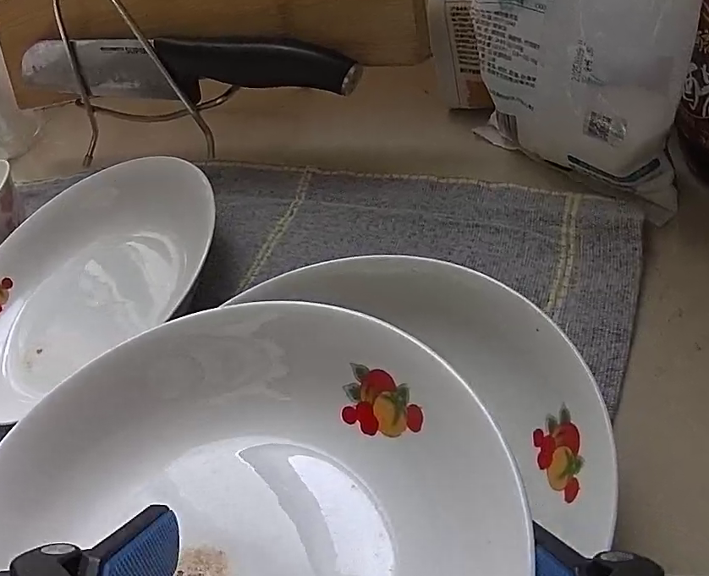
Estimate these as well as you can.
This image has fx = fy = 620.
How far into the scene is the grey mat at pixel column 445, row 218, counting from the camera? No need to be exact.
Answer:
About 289 millimeters
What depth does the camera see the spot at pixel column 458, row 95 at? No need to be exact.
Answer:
About 339 millimeters
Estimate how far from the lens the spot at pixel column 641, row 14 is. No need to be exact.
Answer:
About 206 millimeters
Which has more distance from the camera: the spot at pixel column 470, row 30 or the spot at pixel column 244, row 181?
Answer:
The spot at pixel column 244, row 181
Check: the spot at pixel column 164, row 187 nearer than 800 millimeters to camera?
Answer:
Yes
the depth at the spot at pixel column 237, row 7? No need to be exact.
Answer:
About 323 millimeters
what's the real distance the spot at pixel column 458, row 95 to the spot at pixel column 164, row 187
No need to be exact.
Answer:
About 171 millimeters
